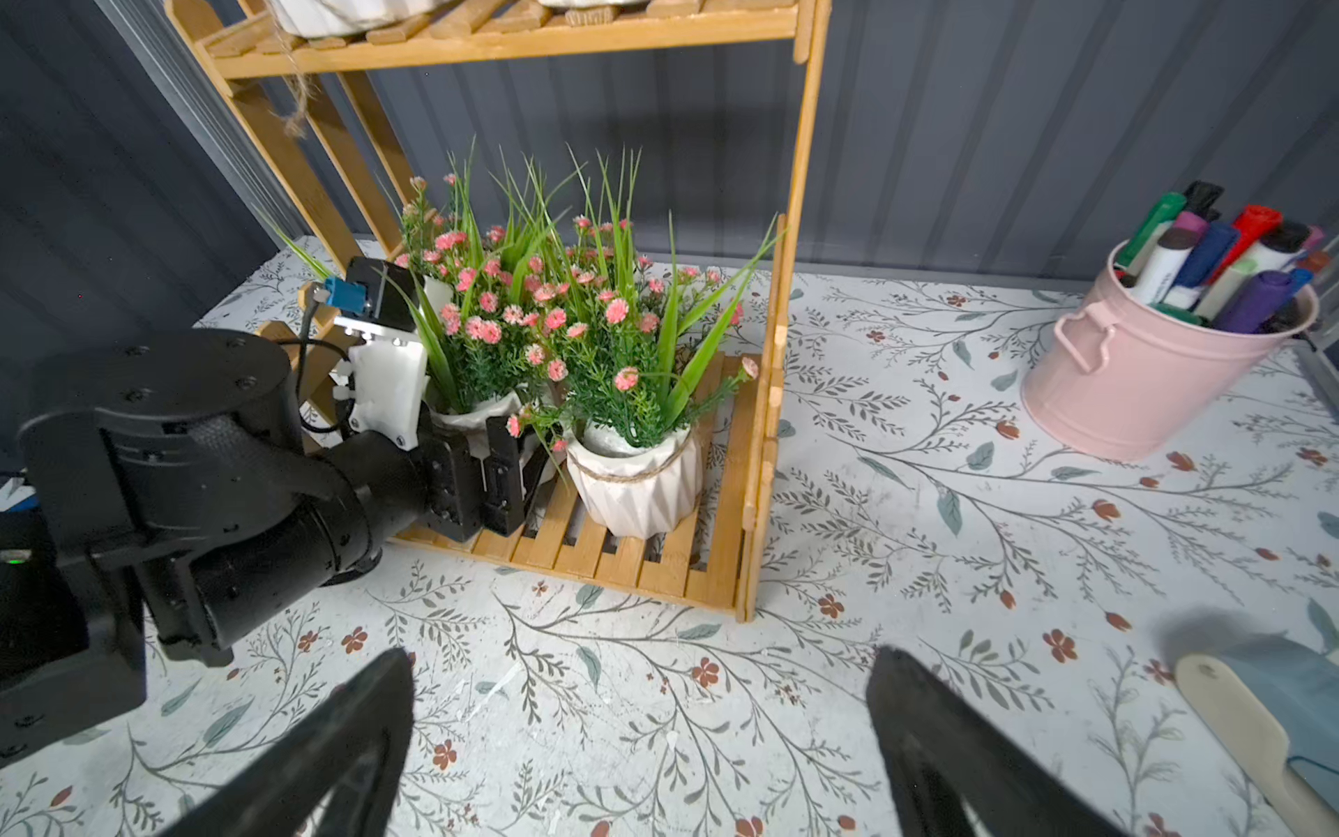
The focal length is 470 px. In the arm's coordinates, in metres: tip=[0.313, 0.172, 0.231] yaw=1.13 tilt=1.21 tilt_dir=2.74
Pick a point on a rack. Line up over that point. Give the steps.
Rack: at (471, 30)
Spot straight below the gripper: (700, 803)
Offset right in the image: about -0.072 m
Offset up in the image: about 0.218 m
Image right, in the arm's axes = (cos(yaw), sin(yaw)) = (cos(1.13), sin(1.13)) = (0.427, 0.904)
Image up, in the arm's axes = (-sin(yaw), cos(yaw)) = (-0.904, 0.427)
Move = offset right * image right + offset up * image up = -0.072 * (0.427, 0.904) + 0.218 * (-0.904, 0.427) = (-0.228, 0.028) m
Goal = tip + move = (0.313, 0.172) + (-0.228, 0.028) = (0.085, 0.200) m
Length of the move = sqrt((-0.228)^2 + 0.028^2) = 0.230 m
Lined up to begin with (within 0.02 m)? 0.230 >= 0.02, so no
